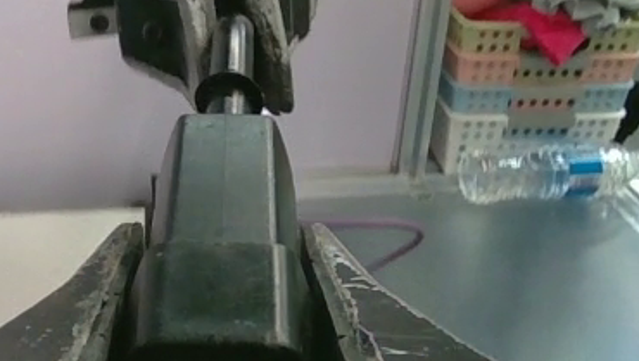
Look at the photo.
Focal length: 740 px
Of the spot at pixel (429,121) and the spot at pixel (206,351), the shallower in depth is the spot at pixel (206,351).
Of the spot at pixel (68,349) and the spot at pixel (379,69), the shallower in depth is the spot at pixel (68,349).
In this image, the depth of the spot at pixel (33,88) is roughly 76.0 centimeters.
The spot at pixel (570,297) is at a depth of 72.0 centimeters.
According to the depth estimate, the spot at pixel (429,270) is 74.0 centimeters from the camera.
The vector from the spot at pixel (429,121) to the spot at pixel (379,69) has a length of 8.6 centimeters.
